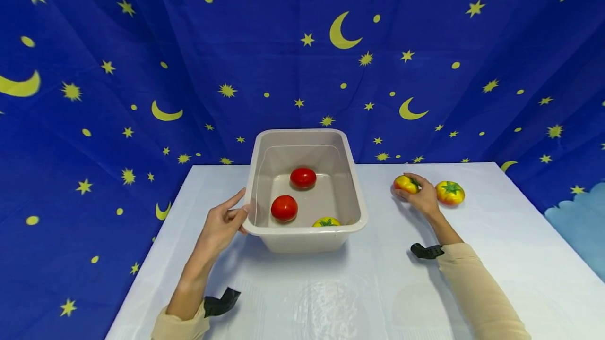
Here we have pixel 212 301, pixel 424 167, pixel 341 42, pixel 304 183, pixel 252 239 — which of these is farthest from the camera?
pixel 424 167

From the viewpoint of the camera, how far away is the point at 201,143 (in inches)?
26.12

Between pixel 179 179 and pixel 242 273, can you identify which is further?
pixel 179 179

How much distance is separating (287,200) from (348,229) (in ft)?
0.688

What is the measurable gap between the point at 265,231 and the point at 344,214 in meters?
0.256

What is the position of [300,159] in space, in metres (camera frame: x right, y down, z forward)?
(-0.011, -0.035, 0.672)

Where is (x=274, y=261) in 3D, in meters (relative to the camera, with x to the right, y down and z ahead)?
(-0.068, 0.231, 0.508)

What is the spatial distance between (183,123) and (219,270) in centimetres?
42.5

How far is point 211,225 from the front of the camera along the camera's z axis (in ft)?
1.175

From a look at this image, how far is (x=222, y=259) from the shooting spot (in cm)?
51.0

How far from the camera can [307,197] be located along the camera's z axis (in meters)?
0.641

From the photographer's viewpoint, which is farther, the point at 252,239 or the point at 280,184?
the point at 280,184

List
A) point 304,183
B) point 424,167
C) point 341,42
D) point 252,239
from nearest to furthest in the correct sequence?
point 341,42 < point 252,239 < point 304,183 < point 424,167

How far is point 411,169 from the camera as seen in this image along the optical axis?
28.47 inches

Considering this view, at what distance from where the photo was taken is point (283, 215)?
556 millimetres

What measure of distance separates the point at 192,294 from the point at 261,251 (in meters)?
0.204

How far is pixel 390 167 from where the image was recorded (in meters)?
0.734

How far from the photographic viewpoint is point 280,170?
68.9 centimetres

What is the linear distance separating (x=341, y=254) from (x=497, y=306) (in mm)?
276

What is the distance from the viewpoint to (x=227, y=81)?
49.9 centimetres

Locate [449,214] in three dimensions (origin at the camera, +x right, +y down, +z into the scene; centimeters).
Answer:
(39.3, 13.3, 60.7)

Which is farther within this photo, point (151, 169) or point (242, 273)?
point (151, 169)

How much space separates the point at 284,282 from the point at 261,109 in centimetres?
45.4
